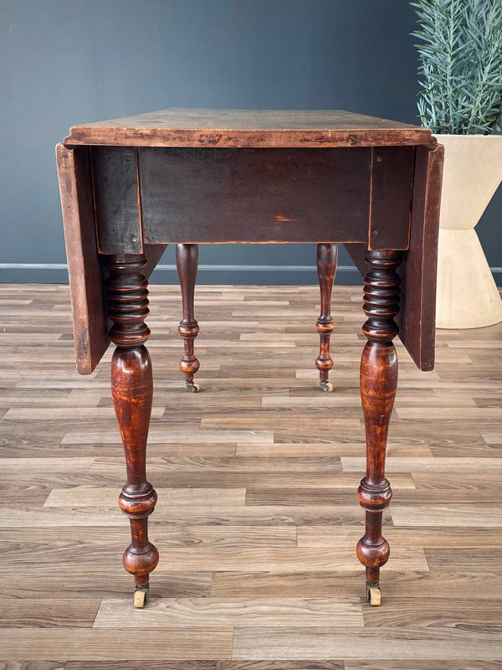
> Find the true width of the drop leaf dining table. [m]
About 0.5 m.
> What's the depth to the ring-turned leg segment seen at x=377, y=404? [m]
Around 1.6 m.
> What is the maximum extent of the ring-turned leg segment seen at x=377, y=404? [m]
Best guess, 0.5 m.
